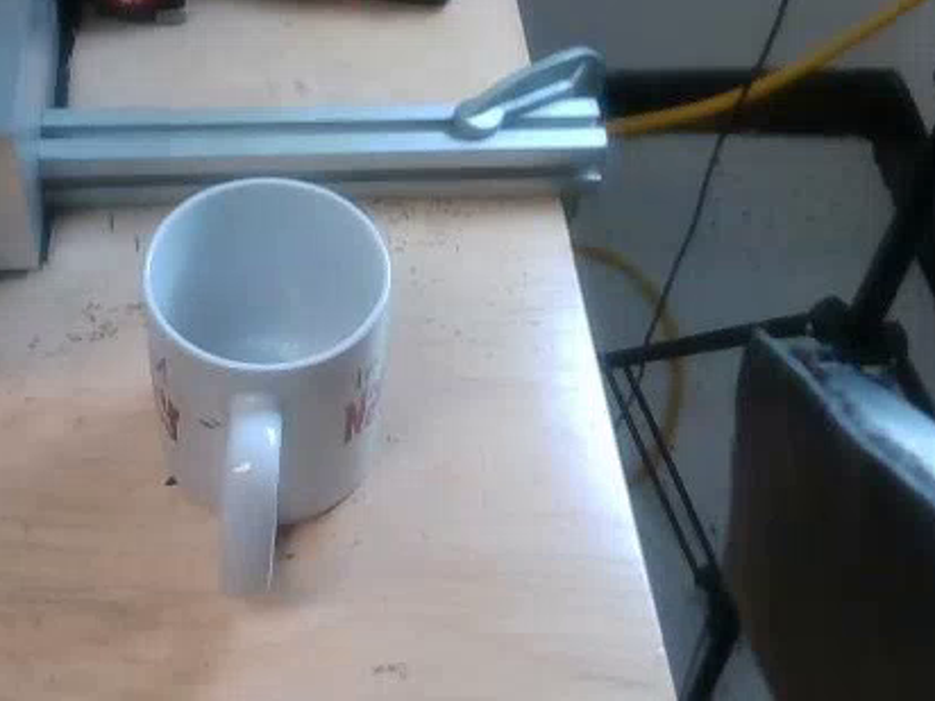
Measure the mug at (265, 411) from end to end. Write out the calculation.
Real size: about 13.6 cm
Edges: (265, 178), (265, 590)
Apparent size = 590 - 178 = 412 px
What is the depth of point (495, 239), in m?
0.582
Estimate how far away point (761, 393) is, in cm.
10.3
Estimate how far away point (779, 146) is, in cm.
168.5
